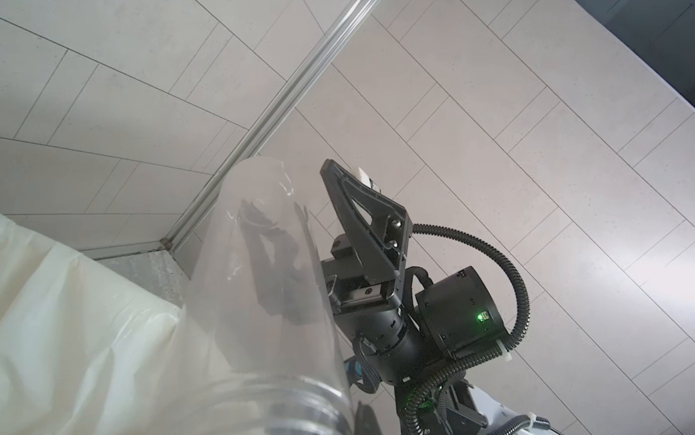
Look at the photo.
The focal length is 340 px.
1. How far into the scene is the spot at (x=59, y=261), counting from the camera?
Around 22.6 cm.
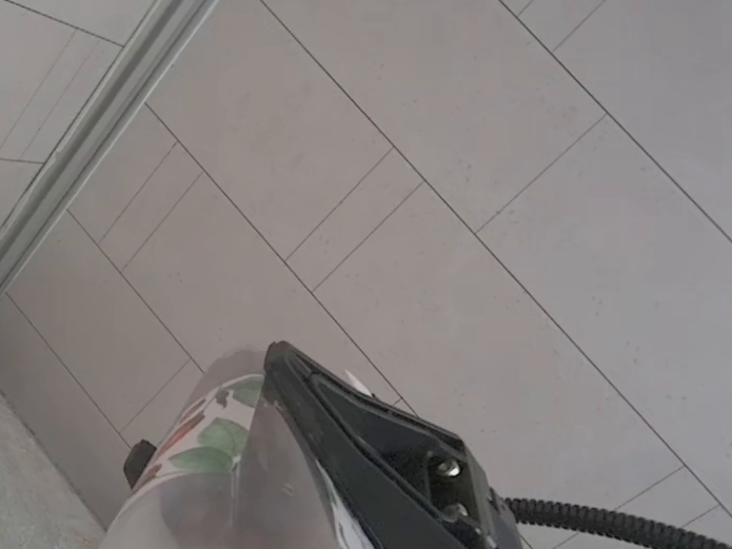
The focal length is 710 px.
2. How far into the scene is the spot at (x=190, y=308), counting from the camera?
Around 68.8 cm.
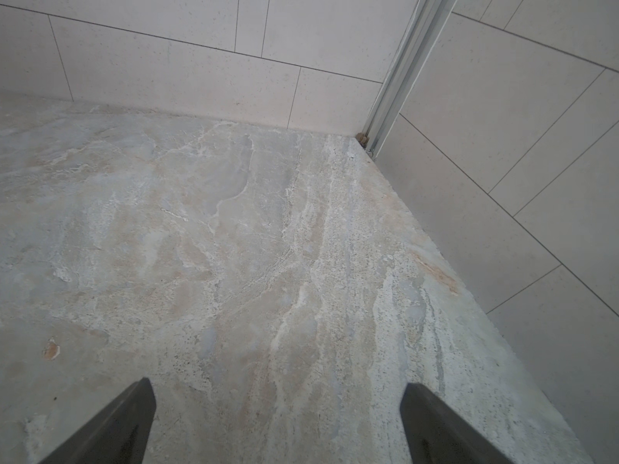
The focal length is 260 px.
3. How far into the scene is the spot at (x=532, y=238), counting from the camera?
Around 28.1 cm.
